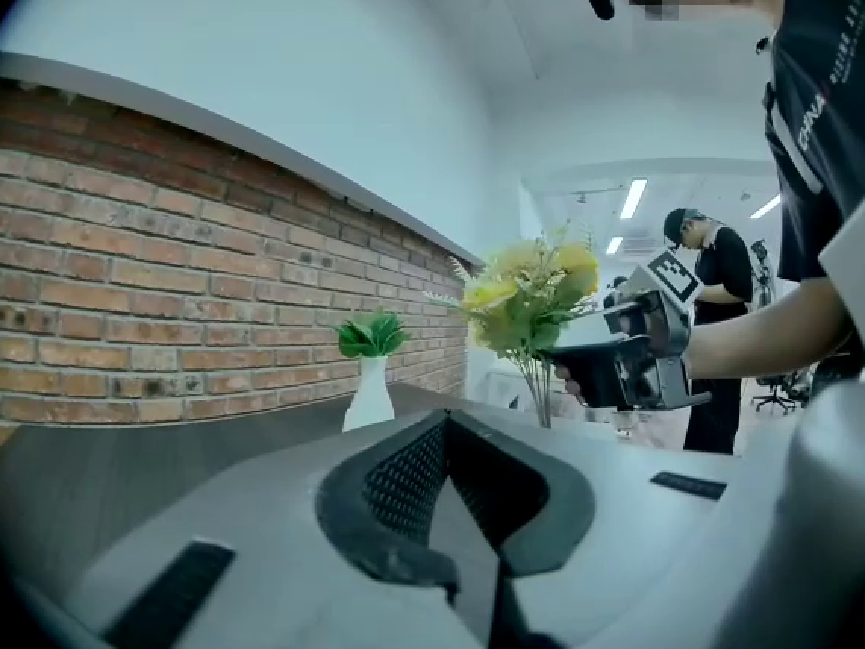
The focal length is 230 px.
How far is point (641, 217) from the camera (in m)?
3.07
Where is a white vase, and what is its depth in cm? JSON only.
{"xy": [370, 407], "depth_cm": 43.6}
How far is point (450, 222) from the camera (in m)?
1.09
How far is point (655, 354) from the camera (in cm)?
16.5
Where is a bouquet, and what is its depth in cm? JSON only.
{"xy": [535, 285], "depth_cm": 19.0}
